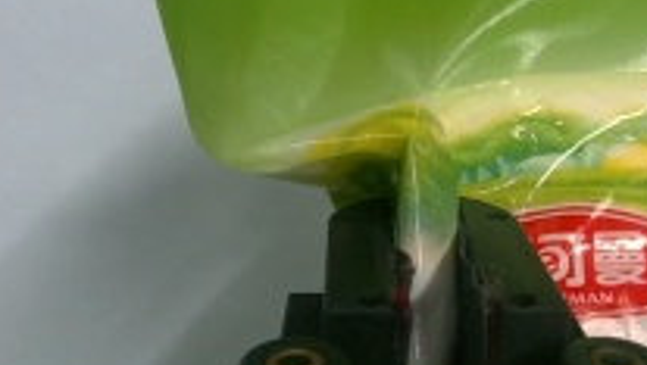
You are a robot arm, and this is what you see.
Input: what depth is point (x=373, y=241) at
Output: roughly 9.0 centimeters
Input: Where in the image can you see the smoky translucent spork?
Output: smoky translucent spork not visible
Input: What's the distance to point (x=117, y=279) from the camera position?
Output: roughly 15.2 centimeters
